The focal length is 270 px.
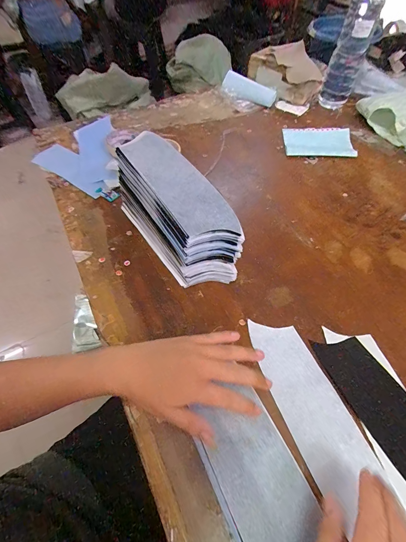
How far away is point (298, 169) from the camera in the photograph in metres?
0.618

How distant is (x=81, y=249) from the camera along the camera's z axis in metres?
0.497

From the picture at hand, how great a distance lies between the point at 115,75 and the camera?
1.596 m

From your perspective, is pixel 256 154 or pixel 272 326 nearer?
pixel 272 326

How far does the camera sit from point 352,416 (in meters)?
0.342

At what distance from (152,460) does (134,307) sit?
20.6 centimetres

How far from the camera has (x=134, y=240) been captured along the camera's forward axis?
50.2 centimetres

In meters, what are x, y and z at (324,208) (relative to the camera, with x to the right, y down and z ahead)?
(0.245, -0.127, 0.552)

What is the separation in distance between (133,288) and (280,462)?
0.310m

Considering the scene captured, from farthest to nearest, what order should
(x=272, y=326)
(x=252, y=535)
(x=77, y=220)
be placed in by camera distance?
(x=77, y=220)
(x=272, y=326)
(x=252, y=535)

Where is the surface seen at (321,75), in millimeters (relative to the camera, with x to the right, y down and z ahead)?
(313, -514, 720)

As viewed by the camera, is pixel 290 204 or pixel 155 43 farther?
pixel 155 43

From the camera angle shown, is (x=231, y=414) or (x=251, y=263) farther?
(x=251, y=263)

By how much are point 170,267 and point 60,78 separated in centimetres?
196.3

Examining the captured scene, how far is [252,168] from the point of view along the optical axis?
62.8 cm

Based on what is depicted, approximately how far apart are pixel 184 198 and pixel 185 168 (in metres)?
0.064

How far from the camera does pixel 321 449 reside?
0.320 m

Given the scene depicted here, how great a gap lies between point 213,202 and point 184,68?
209.5 centimetres

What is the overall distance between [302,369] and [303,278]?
0.150 meters

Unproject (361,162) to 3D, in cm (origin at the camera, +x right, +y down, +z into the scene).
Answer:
(36.0, -24.4, 61.8)

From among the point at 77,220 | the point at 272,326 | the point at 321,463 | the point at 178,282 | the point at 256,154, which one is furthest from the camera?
the point at 256,154

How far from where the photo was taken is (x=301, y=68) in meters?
0.714

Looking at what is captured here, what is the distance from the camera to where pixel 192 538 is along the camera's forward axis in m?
0.283
